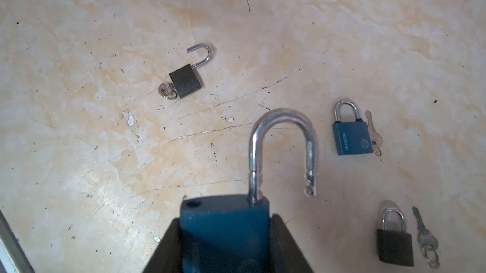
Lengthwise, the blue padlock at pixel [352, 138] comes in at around 66 millimeters.
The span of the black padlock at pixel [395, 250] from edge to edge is 34 millimeters.
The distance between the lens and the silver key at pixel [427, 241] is 231 millimeters.
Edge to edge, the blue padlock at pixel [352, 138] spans 38 millimeters.
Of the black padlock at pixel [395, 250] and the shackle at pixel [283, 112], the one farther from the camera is the black padlock.
